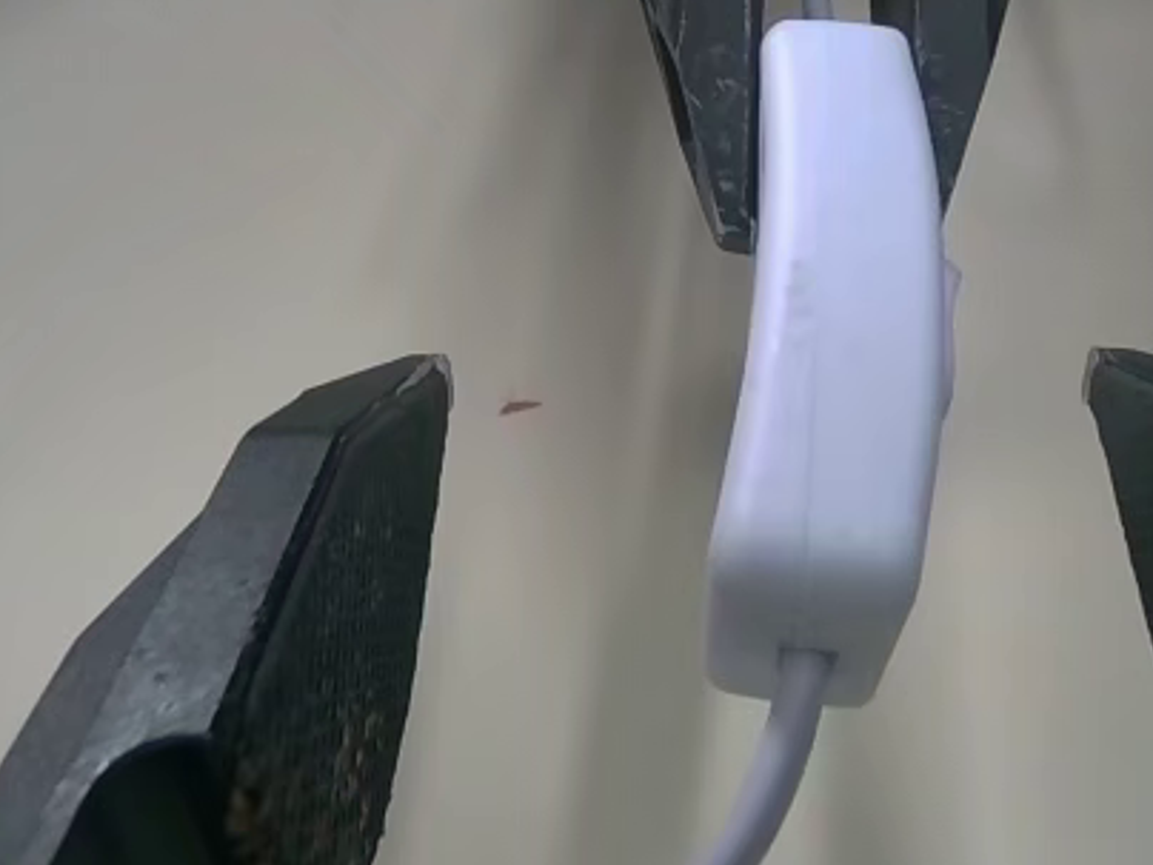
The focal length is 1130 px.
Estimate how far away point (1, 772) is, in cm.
5.9
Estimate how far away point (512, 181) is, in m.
0.237
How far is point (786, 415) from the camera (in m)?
0.081
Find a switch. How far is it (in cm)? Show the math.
Position in the image: (837, 358)
Endpoints: (750, 354), (948, 375)
Size in the image = √((948 - 750)² + (375 - 354)²) = 199 px
Actual size ≈ 1.5 cm
Distance = focal length × actual size / size in the image = 1130 × 1.5 / 199 = 8.5 cm
